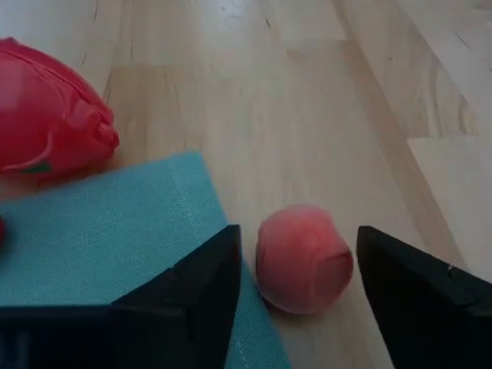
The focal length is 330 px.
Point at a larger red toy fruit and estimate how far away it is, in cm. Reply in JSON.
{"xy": [15, 108], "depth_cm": 10.0}
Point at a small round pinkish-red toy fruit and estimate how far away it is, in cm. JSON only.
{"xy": [304, 259], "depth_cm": 9.5}
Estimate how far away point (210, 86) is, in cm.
17.2
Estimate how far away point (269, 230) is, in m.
0.101
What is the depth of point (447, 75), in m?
0.193
